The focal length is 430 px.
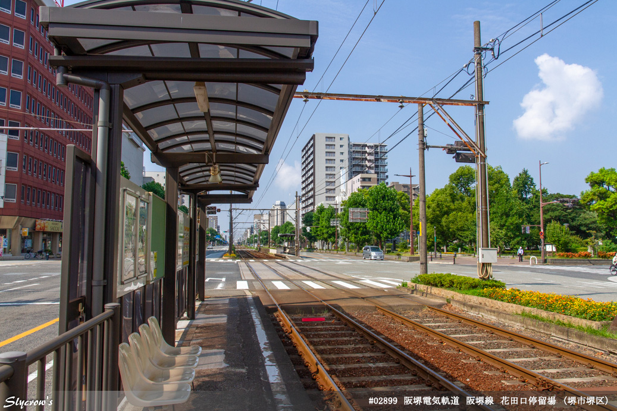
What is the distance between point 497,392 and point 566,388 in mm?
802

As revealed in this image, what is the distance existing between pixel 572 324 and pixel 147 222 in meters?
8.54

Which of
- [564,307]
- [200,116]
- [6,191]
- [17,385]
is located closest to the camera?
[17,385]

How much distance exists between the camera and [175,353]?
5.25m

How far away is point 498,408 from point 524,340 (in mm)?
3823

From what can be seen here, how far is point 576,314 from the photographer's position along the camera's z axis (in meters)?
9.02

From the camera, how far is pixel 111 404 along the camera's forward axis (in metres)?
3.33

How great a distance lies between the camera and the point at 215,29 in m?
4.18

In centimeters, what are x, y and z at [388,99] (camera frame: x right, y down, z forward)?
(297, -395, 1587)

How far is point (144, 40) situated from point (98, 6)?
1.90 ft

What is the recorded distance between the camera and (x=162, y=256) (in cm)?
673

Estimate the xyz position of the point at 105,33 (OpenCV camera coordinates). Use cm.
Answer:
(-188, -159, 394)

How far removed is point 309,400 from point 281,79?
3.62 m

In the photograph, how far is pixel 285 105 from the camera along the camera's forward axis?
215 inches

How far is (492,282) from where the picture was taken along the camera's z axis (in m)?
13.7

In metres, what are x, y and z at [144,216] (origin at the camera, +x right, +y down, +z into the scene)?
(-2.09, 0.14, 5.44)

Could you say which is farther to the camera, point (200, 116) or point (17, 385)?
point (200, 116)

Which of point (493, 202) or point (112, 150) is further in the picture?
point (493, 202)

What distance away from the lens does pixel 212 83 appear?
579 cm

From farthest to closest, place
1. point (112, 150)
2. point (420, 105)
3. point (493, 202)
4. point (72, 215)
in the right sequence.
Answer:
point (493, 202) > point (420, 105) > point (112, 150) > point (72, 215)

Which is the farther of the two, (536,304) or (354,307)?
(354,307)

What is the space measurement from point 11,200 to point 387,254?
137 ft

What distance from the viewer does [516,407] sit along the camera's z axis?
4.95 meters
